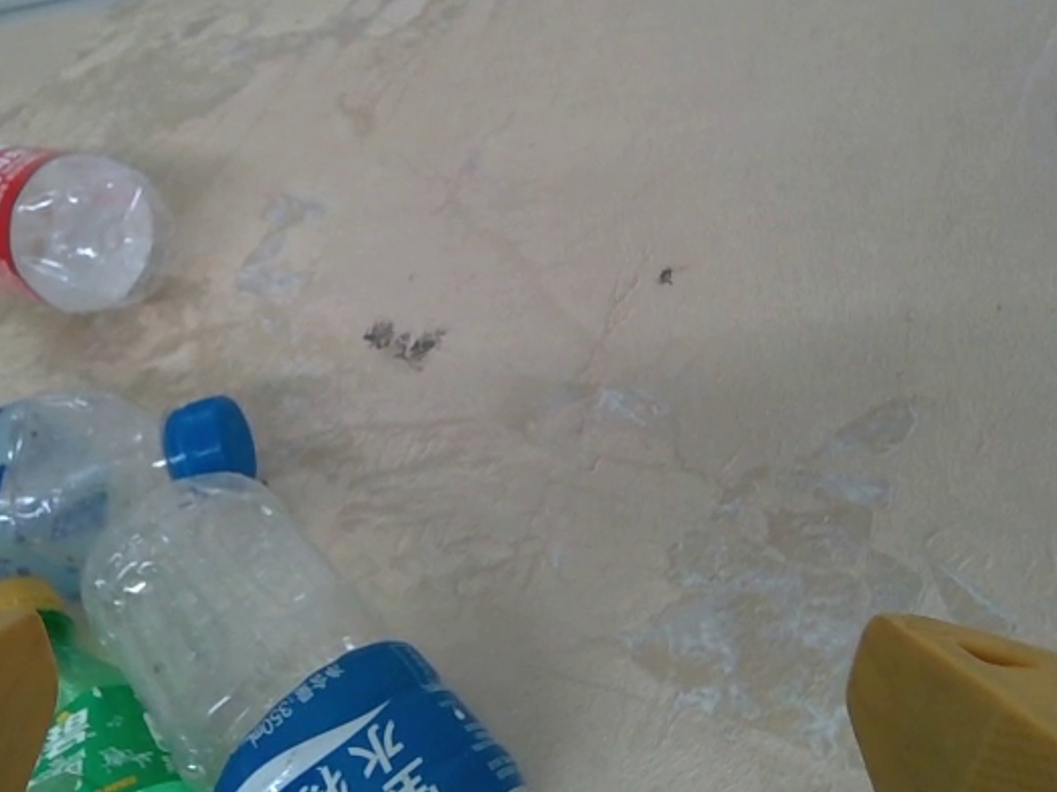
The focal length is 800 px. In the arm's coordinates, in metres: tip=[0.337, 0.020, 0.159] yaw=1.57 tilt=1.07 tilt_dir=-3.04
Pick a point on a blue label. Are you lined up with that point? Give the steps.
Blue label: at (370, 760)
Going straight down, the gripper lands at: (559, 785)
Error right in the image ≈ -0.035 m
Error up in the image ≈ -0.001 m
Image right, in the arm's axes = (cos(yaw), sin(yaw)) = (cos(1.57), sin(1.57)) = (0.001, 1.000)
Image up, in the arm's axes = (-sin(yaw), cos(yaw)) = (-1.000, 0.001)
Move = error right · image right + error up · image up = -0.035 · (0.001, 1.000) + (-0.001) · (-1.000, 0.001) = (0.001, -0.035) m
Goal = tip + move = (0.337, 0.020) + (0.001, -0.035) = (0.338, -0.015) m
Length of the move = √(0.001² + (-0.035)²) = 0.035 m
Lined up (within 0.02 m)? 0.035 ≥ 0.02, so no
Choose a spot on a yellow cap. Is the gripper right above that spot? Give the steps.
Yellow cap: at (25, 590)
Going straight down, the gripper lands at: (559, 785)
Error right in the image ≈ -0.157 m
Error up in the image ≈ 0.052 m
Image right, in the arm's axes = (cos(yaw), sin(yaw)) = (cos(1.57), sin(1.57)) = (0.001, 1.000)
Image up, in the arm's axes = (-sin(yaw), cos(yaw)) = (-1.000, 0.001)
Move = error right · image right + error up · image up = -0.157 · (0.001, 1.000) + 0.052 · (-1.000, 0.001) = (-0.052, -0.157) m
Goal = tip + move = (0.337, 0.020) + (-0.052, -0.157) = (0.285, -0.137) m
Length of the move = √((-0.052)² + (-0.157)²) = 0.165 m
Lined up (within 0.02 m)? 0.165 ≥ 0.02, so no
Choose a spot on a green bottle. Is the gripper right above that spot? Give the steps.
Green bottle: at (106, 790)
Going straight down, the gripper lands at: (559, 785)
Error right in the image ≈ -0.104 m
Error up in the image ≈ -0.005 m
Image right, in the arm's axes = (cos(yaw), sin(yaw)) = (cos(1.57), sin(1.57)) = (0.001, 1.000)
Image up, in the arm's axes = (-sin(yaw), cos(yaw)) = (-1.000, 0.001)
Move = error right · image right + error up · image up = -0.104 · (0.001, 1.000) + (-0.005) · (-1.000, 0.001) = (0.005, -0.104) m
Goal = tip + move = (0.337, 0.020) + (0.005, -0.104) = (0.342, -0.084) m
Length of the move = √(0.005² + (-0.104)²) = 0.104 m
Lined up (within 0.02 m)? 0.104 ≥ 0.02, so no
